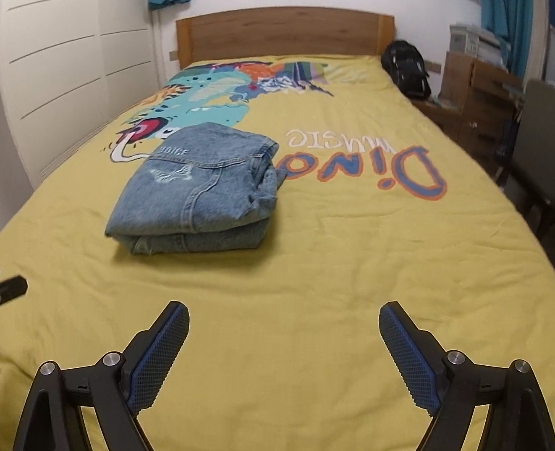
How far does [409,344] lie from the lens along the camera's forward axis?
0.248 ft

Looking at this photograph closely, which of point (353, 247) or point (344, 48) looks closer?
point (353, 247)

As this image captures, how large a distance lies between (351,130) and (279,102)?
36.1 cm

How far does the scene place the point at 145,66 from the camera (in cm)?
160.0

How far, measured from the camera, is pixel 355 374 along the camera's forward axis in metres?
0.219

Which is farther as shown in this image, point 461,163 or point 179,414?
point 461,163

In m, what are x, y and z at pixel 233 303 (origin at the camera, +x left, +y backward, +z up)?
(0.051, -0.284, -0.089)

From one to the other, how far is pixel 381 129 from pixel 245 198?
1.898ft

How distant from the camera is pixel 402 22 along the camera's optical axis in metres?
1.282

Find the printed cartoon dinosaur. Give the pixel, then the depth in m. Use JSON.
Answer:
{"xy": [207, 108], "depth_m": 0.881}

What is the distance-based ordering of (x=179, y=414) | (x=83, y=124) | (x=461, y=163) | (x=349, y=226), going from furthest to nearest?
(x=83, y=124)
(x=461, y=163)
(x=349, y=226)
(x=179, y=414)

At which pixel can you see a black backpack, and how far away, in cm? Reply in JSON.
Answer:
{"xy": [407, 68], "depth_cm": 130.3}

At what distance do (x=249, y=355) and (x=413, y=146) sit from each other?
2.082 ft

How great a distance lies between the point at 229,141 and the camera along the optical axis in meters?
0.454

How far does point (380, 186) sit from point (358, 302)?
0.258 m

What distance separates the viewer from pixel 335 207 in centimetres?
40.0

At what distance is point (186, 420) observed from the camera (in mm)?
186

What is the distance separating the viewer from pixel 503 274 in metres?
0.277

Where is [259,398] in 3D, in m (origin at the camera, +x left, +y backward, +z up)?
(0.019, -0.205, -0.164)
